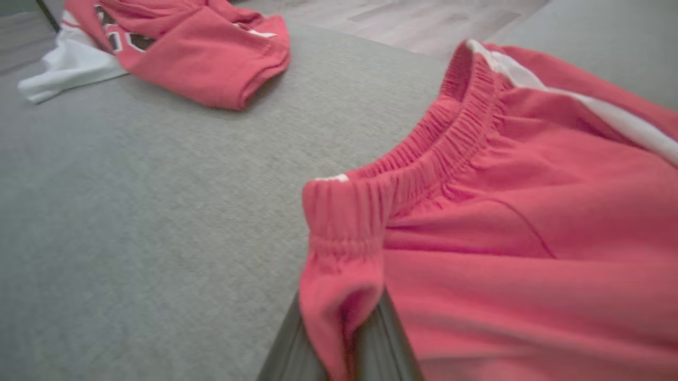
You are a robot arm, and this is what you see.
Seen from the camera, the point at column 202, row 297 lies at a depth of 3.8 inches.
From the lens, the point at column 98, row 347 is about 3.5 inches away.
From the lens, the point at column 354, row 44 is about 10.6 inches away.
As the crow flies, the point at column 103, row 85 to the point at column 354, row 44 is 9.2 inches.
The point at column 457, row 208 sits 4.4 inches from the camera.
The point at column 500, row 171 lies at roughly 5.0 inches from the camera.
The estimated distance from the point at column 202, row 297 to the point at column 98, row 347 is 1.6 inches.
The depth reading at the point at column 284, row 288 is 3.9 inches.
